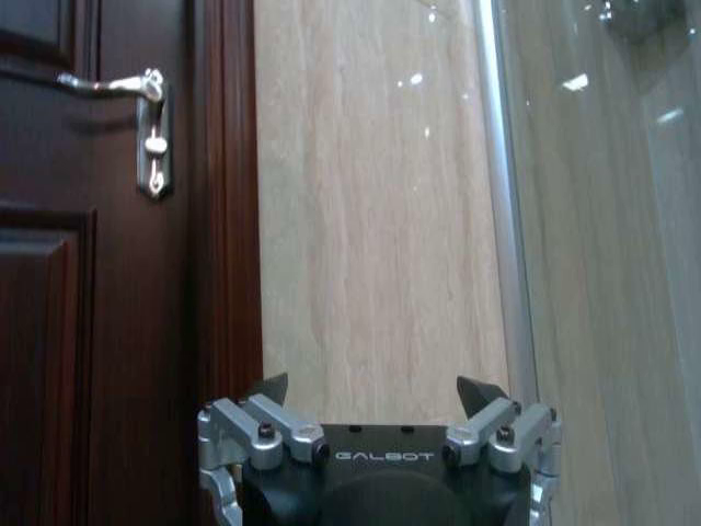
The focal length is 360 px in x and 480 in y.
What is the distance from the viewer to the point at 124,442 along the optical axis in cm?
43.8

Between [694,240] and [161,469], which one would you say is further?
[694,240]

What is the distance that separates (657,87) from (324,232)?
4.249 ft

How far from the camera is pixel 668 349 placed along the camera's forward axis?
3.458 ft

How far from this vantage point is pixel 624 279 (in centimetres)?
97.4

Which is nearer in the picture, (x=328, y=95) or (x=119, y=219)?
(x=119, y=219)

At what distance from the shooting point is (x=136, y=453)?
44.1 centimetres

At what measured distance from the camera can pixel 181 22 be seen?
52.8cm

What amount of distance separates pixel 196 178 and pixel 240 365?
0.645 feet

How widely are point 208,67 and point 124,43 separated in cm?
14.5

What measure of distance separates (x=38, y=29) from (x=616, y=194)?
1.29 meters

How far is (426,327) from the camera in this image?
1.890 feet

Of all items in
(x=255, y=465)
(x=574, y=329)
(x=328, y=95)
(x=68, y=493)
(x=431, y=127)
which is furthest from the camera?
(x=574, y=329)

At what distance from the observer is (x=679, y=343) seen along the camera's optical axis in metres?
1.08

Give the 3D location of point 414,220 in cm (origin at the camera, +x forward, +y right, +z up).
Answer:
(59.1, 10.3, 6.2)

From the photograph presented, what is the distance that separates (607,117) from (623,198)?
0.19 metres

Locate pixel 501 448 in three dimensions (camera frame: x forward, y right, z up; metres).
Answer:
(0.117, 0.049, -0.044)

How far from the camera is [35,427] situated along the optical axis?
0.41m

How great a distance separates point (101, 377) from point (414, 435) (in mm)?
454

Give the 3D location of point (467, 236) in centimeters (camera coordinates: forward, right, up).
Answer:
(64.8, 21.0, 4.7)

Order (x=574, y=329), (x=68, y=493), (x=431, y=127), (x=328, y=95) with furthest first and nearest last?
(x=574, y=329), (x=431, y=127), (x=328, y=95), (x=68, y=493)

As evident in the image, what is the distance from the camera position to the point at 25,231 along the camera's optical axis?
0.42 m

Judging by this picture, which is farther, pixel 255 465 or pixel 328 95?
pixel 328 95
